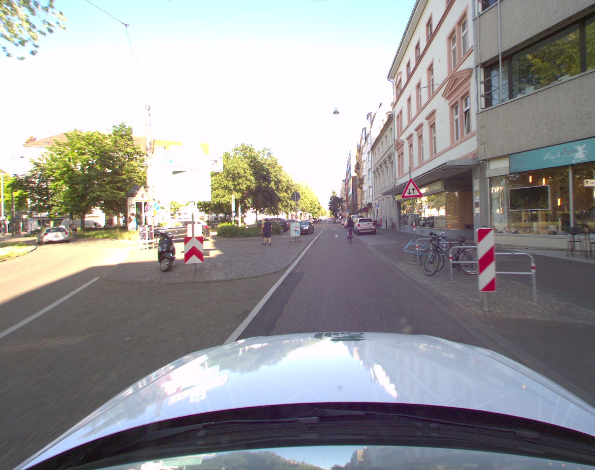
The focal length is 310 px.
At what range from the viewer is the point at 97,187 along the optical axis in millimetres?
34950

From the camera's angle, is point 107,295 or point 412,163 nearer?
point 107,295

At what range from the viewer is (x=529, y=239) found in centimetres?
1033

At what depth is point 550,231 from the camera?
9.74m

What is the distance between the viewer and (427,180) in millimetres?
17690

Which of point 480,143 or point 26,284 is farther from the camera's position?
point 480,143

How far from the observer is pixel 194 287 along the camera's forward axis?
7341mm

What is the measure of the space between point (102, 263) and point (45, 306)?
271 inches

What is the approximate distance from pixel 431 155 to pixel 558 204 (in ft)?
29.0

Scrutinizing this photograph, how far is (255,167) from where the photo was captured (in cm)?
3339

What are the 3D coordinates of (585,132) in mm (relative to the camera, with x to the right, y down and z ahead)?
(8849, -3068, 8171)

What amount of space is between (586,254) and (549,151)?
137 inches

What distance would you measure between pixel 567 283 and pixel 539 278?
0.63 m

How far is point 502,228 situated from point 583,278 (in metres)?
6.65

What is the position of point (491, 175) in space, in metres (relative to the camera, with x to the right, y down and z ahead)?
(7.95, -2.38, 11.46)

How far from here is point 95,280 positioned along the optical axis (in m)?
8.79

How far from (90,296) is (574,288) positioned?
9604 mm

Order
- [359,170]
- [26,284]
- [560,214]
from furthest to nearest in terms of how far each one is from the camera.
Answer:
[359,170]
[560,214]
[26,284]

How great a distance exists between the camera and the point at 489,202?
38.6 feet

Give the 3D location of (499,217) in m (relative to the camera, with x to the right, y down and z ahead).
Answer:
(8.52, -0.69, 11.87)

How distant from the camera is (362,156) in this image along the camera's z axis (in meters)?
55.0

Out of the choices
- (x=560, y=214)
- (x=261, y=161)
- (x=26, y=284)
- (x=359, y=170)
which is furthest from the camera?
(x=359, y=170)

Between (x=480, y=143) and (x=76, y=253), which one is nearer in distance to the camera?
(x=480, y=143)
